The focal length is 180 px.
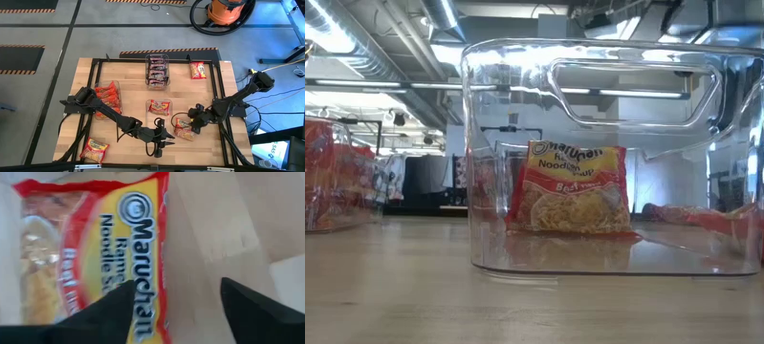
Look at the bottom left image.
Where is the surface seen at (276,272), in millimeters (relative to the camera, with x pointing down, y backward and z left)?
(11, -132, -95)

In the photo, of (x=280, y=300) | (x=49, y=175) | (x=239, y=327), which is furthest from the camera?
(x=49, y=175)

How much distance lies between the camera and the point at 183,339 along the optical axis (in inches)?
5.54

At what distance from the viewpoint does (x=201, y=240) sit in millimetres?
145

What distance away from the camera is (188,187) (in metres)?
0.151

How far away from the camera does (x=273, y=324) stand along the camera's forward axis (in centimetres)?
5.9

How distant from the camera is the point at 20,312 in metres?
0.170

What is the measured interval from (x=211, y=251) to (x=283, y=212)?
0.063 m

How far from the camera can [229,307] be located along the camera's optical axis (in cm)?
9.0

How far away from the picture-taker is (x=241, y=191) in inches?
5.60

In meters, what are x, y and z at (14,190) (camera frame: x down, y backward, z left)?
(-0.067, -0.183, 0.137)

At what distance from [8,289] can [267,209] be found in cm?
24.1

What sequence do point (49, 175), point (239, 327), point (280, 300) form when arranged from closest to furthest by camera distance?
1. point (239, 327)
2. point (280, 300)
3. point (49, 175)

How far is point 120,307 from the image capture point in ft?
0.248

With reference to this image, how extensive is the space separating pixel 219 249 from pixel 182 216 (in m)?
0.041

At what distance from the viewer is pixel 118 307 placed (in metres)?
0.074

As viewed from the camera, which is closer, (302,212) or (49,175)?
(302,212)

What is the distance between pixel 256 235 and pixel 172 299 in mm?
84

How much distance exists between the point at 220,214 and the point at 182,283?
0.212ft

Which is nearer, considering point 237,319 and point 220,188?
point 237,319

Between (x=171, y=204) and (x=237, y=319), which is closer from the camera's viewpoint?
(x=237, y=319)

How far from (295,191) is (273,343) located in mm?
132

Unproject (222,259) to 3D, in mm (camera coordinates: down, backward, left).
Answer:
(1, -140, -56)
